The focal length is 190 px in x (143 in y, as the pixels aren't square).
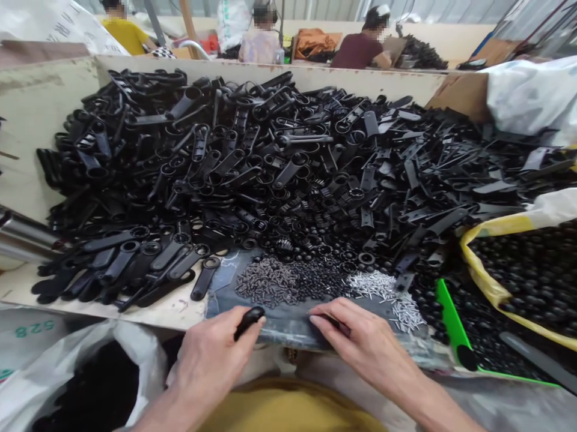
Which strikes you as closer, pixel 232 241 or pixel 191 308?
pixel 191 308

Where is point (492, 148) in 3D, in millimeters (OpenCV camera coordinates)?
(436, -197, 463)

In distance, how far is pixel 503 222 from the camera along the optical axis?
0.334 m

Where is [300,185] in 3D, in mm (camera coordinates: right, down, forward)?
(22, -83, 394)

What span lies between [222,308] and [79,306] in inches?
8.94

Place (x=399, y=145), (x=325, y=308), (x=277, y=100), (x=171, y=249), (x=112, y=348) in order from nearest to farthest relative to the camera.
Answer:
(x=325, y=308) < (x=171, y=249) < (x=277, y=100) < (x=399, y=145) < (x=112, y=348)

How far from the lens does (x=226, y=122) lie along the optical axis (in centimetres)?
36.3

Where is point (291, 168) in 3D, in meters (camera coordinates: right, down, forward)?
(0.002, -0.113, 0.341)

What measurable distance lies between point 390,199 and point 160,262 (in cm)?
44.8

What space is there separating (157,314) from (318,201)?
1.261 ft

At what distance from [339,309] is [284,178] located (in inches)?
11.11

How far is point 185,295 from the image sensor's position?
0.303m

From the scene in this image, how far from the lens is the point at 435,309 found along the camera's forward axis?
335 millimetres

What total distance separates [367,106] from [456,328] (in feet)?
1.704

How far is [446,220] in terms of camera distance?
347mm

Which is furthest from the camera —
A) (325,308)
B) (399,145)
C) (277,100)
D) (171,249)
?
(399,145)

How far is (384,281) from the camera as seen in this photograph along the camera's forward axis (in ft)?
1.176

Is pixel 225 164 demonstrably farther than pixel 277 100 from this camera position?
No

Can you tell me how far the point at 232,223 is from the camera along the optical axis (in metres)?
0.376

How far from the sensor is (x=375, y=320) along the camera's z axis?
0.256 meters

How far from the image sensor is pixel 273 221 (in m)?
0.382

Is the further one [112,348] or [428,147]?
[112,348]

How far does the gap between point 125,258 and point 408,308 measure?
1.587 ft
